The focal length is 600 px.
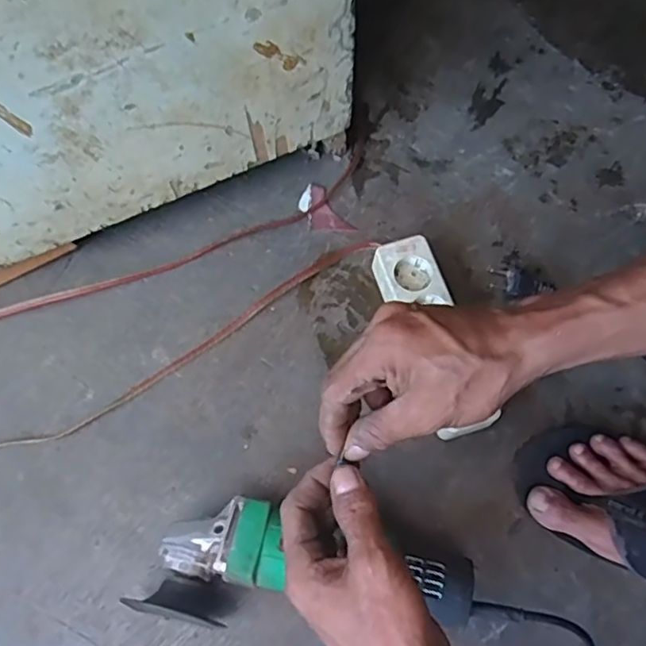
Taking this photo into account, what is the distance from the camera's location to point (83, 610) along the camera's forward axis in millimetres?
518

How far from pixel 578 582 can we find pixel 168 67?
21.97 inches

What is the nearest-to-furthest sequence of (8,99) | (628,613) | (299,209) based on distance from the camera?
1. (8,99)
2. (628,613)
3. (299,209)

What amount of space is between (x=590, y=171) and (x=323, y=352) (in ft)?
1.291

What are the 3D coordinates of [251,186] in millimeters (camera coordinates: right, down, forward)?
(-82, -155, 677)

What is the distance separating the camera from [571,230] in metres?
0.668

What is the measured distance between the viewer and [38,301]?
61.1cm

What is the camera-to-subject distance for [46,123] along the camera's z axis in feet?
1.494

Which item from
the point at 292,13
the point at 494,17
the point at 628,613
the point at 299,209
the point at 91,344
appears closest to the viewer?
the point at 292,13

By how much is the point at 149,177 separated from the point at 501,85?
0.460 metres

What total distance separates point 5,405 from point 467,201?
0.529 m

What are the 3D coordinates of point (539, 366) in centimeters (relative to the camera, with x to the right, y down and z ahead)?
(12.2, 2.4, 33.5)

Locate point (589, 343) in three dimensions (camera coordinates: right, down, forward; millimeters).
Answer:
(149, 11, 332)

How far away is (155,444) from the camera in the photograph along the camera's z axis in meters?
0.572

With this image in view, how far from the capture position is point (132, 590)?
0.525 meters

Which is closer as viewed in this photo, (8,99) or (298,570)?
(298,570)

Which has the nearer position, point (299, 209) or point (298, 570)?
point (298, 570)

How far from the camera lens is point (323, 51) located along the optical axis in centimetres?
52.3

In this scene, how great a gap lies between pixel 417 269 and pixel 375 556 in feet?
1.137

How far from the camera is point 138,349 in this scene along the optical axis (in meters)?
0.605

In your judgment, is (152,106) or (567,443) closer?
(152,106)

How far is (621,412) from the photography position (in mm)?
589

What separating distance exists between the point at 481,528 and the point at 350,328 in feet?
0.751
